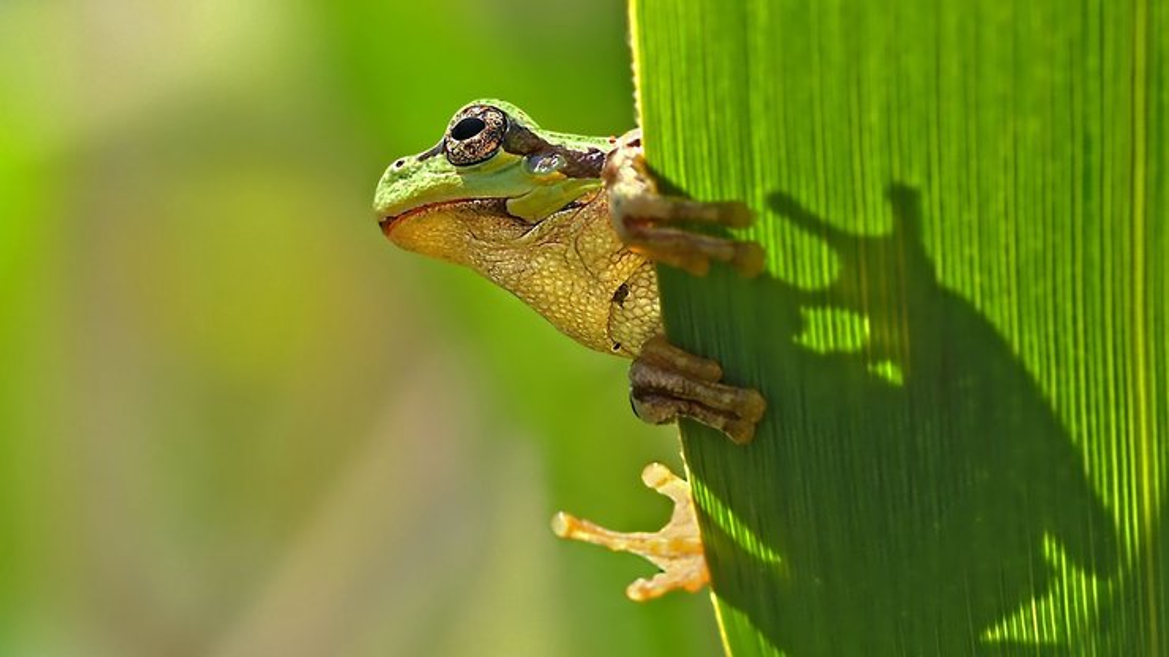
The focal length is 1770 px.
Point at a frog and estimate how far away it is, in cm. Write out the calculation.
Position in the image: (583, 275)
Edges: (469, 105), (706, 578)
Size in pixels = √((706 - 469)² + (578 - 105)²) = 529 px
True size ≈ 2.9 cm
Distance from the camera = focal length · true size / size in pixels = 1770 · 2.9 / 529 = 9.7 cm
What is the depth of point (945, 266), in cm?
6.9
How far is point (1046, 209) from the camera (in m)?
0.068
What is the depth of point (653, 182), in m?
0.071
